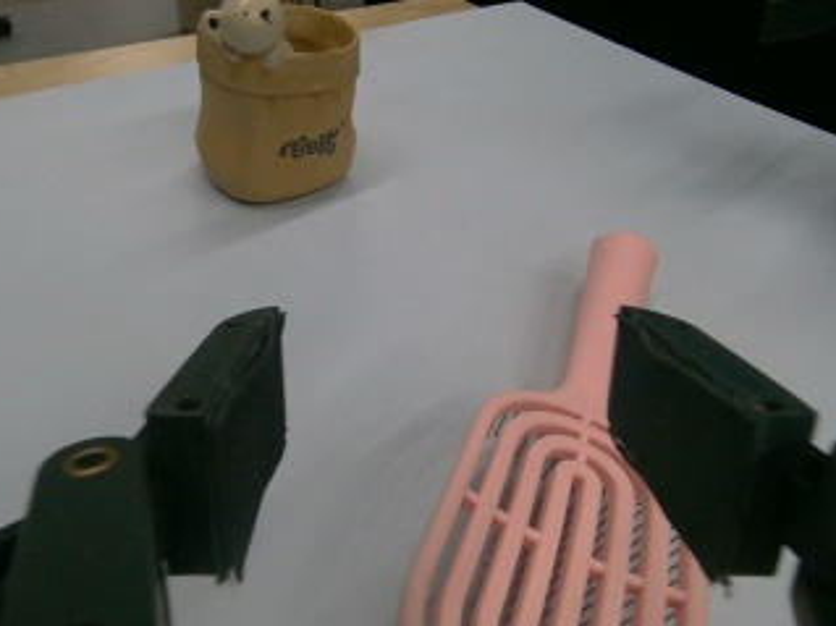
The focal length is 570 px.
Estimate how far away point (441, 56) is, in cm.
48.1
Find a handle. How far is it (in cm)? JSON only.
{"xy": [622, 255], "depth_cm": 25.6}
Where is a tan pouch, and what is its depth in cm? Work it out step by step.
Position in the image: (273, 132)
Edge pixels: (203, 103), (352, 103)
Apparent size = 352 - 203 = 149 px
Actual size ~ 7.3 cm
Depth = focal length * actual size / apparent size = 570 * 7.3 / 149 = 27.9 cm
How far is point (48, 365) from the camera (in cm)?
21.4
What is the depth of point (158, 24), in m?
1.934
